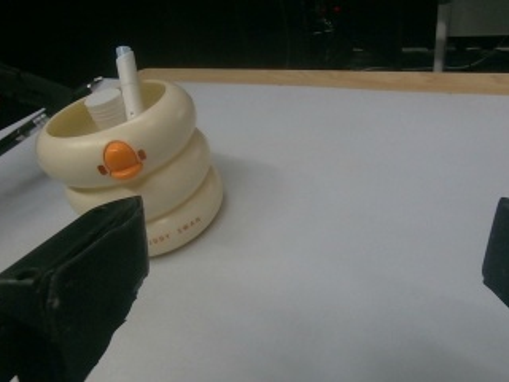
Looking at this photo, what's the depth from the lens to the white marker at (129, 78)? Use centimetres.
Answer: That's 21.8 cm.
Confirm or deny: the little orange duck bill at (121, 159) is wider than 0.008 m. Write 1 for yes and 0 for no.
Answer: 1
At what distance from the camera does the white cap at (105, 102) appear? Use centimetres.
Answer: 23.2 cm from the camera.
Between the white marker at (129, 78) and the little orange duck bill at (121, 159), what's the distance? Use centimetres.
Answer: Straight line: 6.1 cm.
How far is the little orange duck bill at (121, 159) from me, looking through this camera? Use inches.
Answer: It's roughly 7.5 in from the lens.
